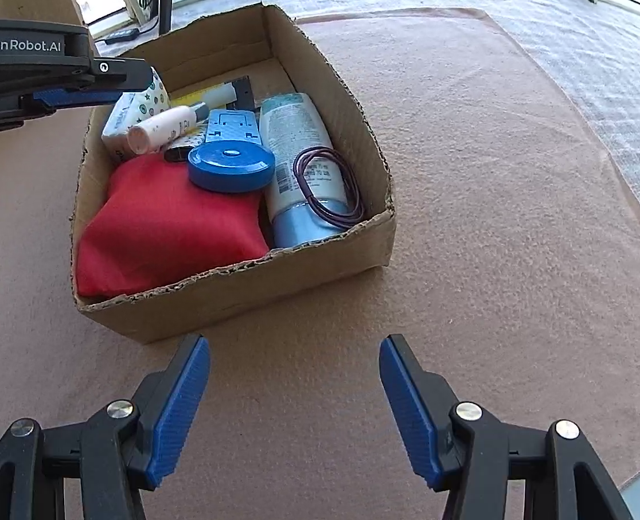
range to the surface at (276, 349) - 193 mm
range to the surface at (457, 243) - 213 mm
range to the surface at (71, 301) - 216 mm
